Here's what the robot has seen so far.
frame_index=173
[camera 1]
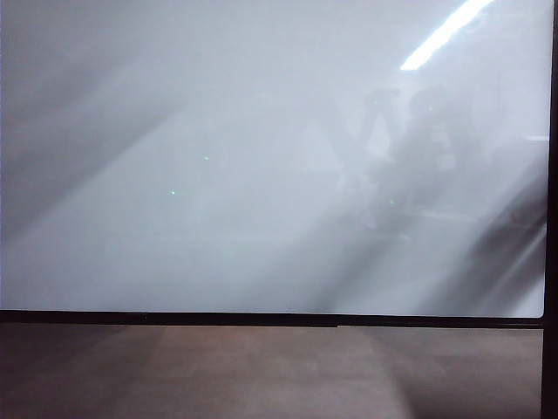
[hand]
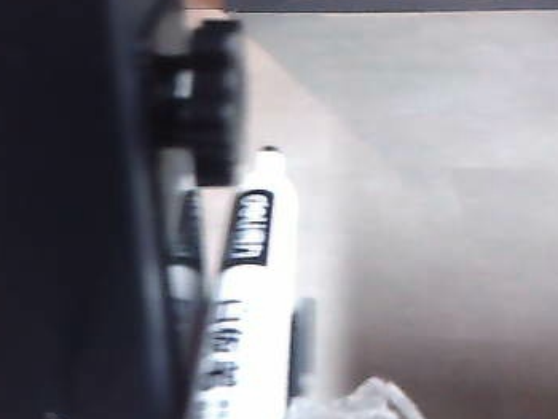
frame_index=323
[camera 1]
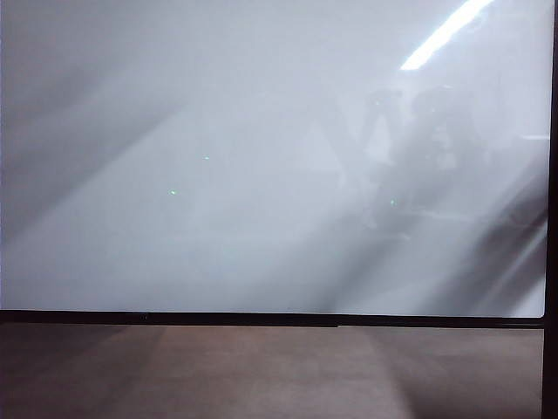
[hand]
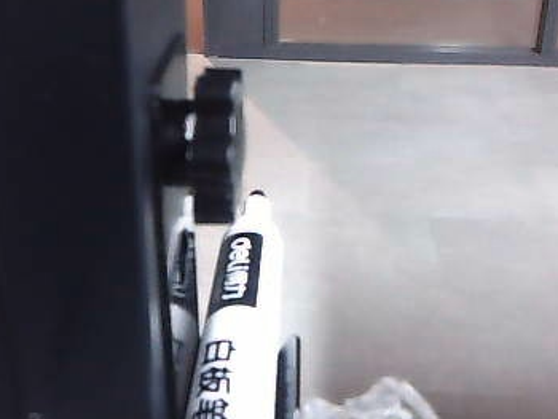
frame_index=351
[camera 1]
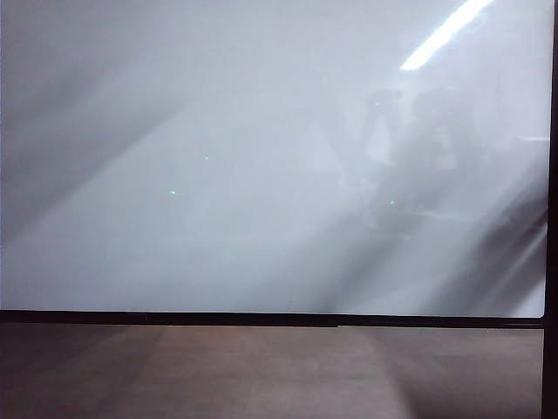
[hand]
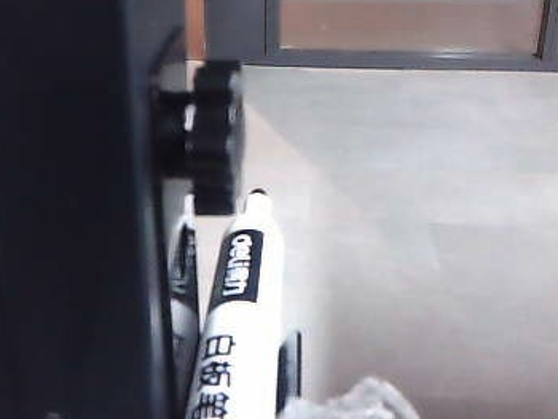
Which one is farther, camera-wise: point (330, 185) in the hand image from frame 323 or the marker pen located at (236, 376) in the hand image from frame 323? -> Point (330, 185) in the hand image from frame 323.
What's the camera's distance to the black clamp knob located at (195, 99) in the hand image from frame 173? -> 0.09m.
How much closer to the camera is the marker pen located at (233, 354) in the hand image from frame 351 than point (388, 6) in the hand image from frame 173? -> 2.41m.
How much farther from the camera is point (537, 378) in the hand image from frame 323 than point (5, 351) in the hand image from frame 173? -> 1.20m.
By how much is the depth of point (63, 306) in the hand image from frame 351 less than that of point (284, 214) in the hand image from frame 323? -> 1.63m.
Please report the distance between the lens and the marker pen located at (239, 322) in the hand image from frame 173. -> 0.12m.
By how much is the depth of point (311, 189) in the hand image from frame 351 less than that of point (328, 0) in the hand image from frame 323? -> 0.65m.
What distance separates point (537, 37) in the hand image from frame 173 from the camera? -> 2.39m.
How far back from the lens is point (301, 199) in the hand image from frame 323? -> 1.78m.
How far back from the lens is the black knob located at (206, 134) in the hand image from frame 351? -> 0.09m.
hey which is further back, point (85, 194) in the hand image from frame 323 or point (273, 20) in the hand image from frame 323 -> Point (273, 20) in the hand image from frame 323.
